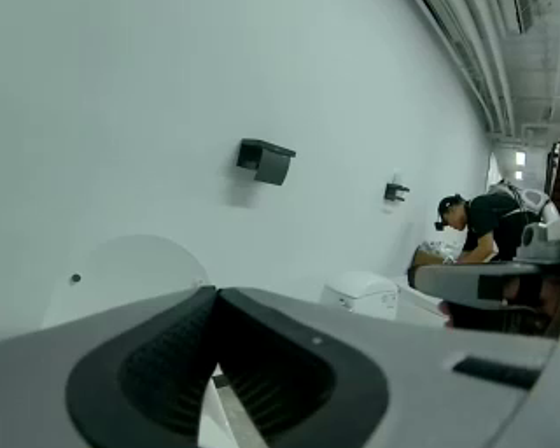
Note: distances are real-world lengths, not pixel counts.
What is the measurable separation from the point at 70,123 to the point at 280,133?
0.739m

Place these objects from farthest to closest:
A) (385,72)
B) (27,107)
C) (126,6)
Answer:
(385,72), (126,6), (27,107)

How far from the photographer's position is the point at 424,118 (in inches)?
75.44

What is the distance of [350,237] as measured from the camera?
60.59 inches

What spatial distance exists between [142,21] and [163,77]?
0.594 ft

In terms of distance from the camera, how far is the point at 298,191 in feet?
3.765

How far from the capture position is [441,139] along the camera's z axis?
2281 mm

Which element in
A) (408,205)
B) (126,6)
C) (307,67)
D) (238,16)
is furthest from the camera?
(408,205)

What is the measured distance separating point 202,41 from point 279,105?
384 millimetres

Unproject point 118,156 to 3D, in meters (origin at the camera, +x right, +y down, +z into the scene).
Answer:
(-0.447, -0.176, 0.625)

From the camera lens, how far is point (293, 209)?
3.788 feet

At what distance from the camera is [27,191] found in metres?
0.487

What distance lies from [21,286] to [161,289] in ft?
1.561

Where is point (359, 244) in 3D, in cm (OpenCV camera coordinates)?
(47.4, 12.6, 162.8)

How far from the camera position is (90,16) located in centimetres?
43.5

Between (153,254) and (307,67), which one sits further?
(307,67)

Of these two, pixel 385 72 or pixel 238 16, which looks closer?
pixel 238 16

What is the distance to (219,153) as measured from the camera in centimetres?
84.2

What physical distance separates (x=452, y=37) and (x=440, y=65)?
1.128 feet

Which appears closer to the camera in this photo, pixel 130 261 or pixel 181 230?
pixel 130 261

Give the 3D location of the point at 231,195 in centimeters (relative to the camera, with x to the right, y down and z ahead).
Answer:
(-16.9, -10.0, 92.6)

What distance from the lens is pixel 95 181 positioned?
1.982 feet

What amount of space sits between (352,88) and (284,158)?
25.79 inches
